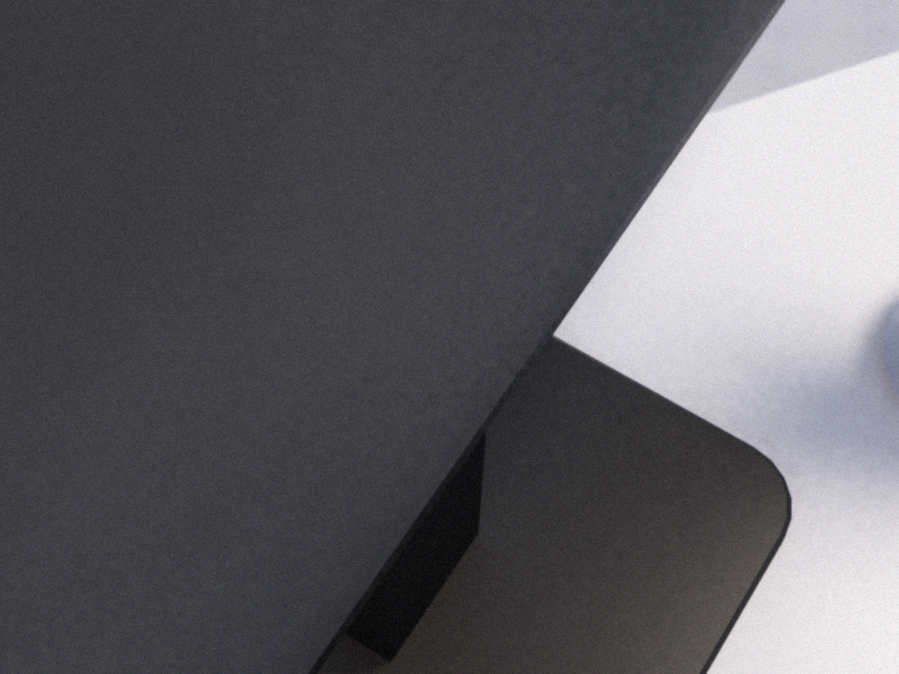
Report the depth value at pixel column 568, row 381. 59.9 centimeters
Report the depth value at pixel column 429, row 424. 38.8 centimeters
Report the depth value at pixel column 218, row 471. 27.5 centimeters
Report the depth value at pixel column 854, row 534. 58.2 centimeters
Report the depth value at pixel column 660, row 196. 65.0 centimeters
